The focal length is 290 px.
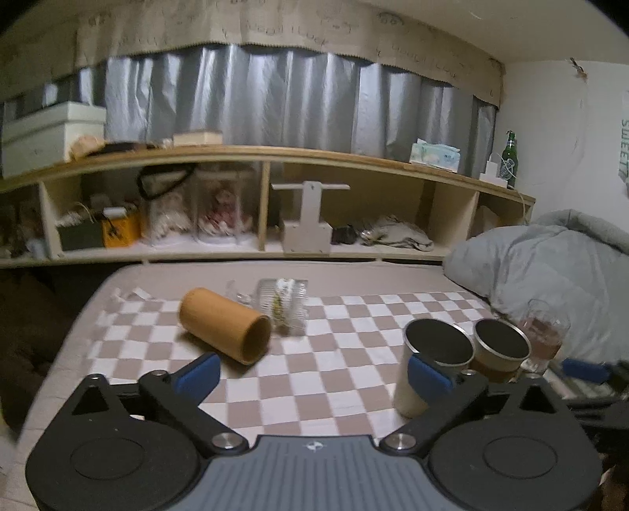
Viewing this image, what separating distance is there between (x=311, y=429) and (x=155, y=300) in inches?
14.23

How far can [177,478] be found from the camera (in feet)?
0.144

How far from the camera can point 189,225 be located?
0.816m

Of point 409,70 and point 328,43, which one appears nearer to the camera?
point 328,43

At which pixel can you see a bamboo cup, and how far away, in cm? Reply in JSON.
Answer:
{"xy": [224, 324], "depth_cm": 34.9}

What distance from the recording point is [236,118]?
869 millimetres

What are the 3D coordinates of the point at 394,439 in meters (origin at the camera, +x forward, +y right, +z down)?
(0.061, 0.019, 0.036)

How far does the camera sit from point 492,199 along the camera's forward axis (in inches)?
43.75

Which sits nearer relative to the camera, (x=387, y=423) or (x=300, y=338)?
(x=387, y=423)

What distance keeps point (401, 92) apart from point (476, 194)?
0.497 metres

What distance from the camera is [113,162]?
1.895ft

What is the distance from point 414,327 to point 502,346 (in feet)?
0.456

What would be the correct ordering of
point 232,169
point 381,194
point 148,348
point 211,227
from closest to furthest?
point 148,348 → point 232,169 → point 211,227 → point 381,194

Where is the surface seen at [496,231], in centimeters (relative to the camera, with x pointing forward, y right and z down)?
(76.3, 56.2, -16.8)

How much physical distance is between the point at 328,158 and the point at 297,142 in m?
0.327

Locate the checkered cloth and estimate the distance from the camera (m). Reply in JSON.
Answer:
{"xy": [334, 366], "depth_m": 0.387}

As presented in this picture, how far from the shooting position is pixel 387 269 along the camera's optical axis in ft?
2.750

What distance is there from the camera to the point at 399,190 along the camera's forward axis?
1054mm

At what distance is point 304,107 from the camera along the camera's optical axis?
35.29 inches

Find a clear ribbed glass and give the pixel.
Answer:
(283, 301)
